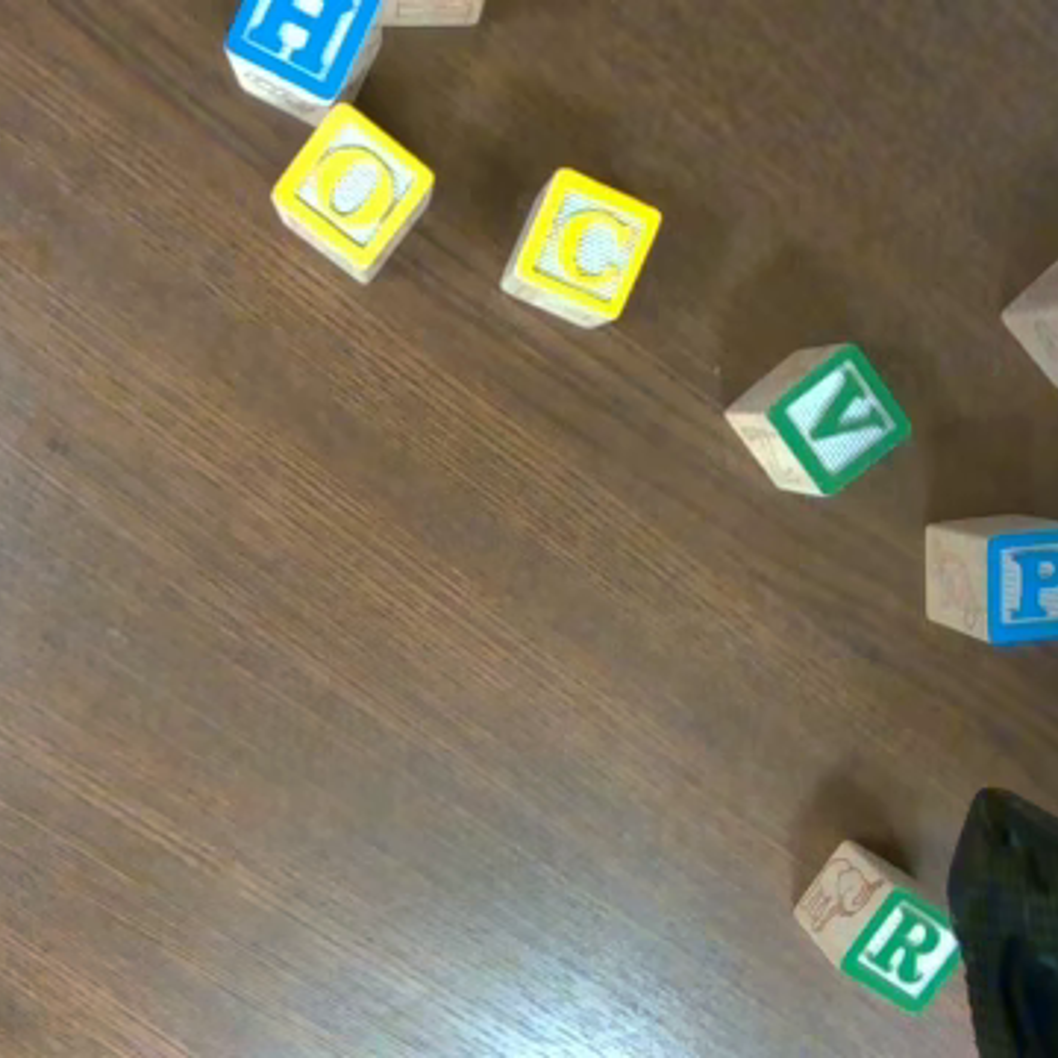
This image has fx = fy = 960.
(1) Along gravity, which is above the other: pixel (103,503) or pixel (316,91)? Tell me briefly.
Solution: It's pixel (316,91).
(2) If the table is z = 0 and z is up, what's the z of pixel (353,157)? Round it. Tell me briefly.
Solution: Its height is 0.03 m.
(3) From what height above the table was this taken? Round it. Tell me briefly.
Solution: The camera is at 0.28 m.
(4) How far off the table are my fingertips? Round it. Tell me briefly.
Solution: I'd estimate 0.19 m.
